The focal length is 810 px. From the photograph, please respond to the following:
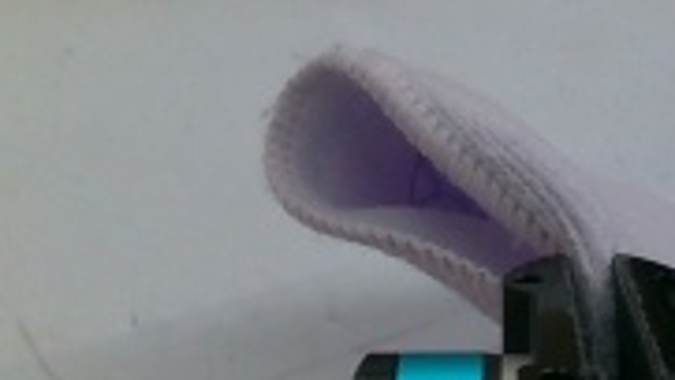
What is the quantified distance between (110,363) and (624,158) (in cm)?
19.6

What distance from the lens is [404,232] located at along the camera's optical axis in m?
0.14

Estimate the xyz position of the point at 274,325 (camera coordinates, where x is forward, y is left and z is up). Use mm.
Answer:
(214, 15, -35)

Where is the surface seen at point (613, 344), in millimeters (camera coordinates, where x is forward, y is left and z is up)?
(94, -34, -19)

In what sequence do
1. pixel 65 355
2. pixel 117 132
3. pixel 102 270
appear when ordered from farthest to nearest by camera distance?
1. pixel 117 132
2. pixel 102 270
3. pixel 65 355

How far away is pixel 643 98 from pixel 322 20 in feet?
0.44

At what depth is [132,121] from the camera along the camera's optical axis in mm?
265

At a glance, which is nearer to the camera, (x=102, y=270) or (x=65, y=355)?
(x=65, y=355)

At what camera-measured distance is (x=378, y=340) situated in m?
0.21

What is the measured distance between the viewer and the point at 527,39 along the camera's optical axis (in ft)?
1.15

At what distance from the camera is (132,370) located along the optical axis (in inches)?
7.81

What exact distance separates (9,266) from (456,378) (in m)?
0.16

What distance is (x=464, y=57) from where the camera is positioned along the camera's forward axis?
0.33 m

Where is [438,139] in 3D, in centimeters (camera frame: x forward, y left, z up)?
(11.7, -1.5, 0.7)

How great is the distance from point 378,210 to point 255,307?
0.08 m

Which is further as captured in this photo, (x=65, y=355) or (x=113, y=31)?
(x=113, y=31)

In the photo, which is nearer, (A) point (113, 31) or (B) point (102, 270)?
(B) point (102, 270)

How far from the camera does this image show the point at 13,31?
0.942ft

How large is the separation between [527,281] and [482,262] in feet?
0.10

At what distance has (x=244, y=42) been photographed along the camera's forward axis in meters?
0.31

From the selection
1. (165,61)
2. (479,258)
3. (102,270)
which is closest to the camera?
(479,258)

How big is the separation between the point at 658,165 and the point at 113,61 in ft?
0.64

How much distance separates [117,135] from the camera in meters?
0.26
